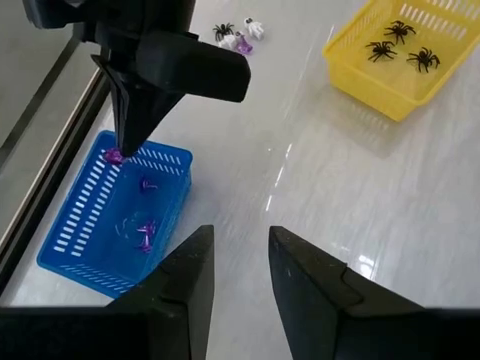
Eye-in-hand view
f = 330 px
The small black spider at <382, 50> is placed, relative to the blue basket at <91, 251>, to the right in this shot.
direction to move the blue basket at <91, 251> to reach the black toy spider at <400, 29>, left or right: right
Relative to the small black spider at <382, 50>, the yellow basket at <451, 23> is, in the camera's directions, 7 centimetres right, 2 centimetres up and 2 centimetres back.
